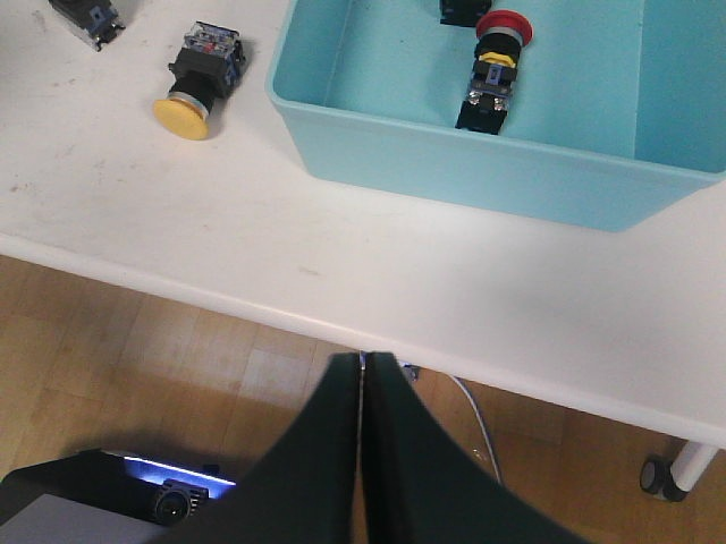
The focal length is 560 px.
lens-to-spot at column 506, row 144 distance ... 28.1 centimeters.
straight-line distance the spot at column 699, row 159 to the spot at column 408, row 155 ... 15.3 centimeters.
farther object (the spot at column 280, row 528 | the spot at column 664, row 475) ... The spot at column 664, row 475.
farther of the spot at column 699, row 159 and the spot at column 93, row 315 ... The spot at column 93, row 315.
